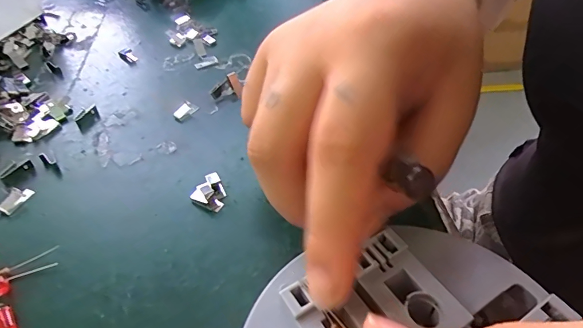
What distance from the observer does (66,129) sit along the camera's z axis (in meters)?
0.21

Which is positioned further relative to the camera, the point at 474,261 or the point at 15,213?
the point at 15,213

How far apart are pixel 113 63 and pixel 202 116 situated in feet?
0.27

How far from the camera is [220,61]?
10.17 inches

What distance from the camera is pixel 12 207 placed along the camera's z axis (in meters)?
0.18

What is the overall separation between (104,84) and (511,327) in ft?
0.77

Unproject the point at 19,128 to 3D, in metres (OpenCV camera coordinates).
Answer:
(-0.140, -0.018, 0.210)

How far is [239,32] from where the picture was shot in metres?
0.28

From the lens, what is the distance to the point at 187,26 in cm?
28.4

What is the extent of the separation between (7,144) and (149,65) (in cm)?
9.1

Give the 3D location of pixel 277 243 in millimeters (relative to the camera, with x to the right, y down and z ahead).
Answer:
(-6, 32, 165)

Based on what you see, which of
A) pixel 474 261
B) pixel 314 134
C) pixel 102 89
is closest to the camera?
pixel 314 134

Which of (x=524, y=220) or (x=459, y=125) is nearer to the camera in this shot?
(x=459, y=125)

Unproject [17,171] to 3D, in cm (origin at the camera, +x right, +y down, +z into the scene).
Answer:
(-12.7, 0.4, 18.9)

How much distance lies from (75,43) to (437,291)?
27.1 cm

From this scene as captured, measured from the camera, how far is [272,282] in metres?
0.14

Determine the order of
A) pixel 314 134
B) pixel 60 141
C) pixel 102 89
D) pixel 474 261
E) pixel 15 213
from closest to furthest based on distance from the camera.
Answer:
pixel 314 134 → pixel 474 261 → pixel 15 213 → pixel 60 141 → pixel 102 89

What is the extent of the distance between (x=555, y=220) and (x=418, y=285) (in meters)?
0.08

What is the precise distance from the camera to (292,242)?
163 millimetres

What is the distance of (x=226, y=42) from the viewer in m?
0.27

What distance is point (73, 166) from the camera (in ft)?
0.64

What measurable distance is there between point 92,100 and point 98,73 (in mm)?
29

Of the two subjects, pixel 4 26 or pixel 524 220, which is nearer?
pixel 524 220
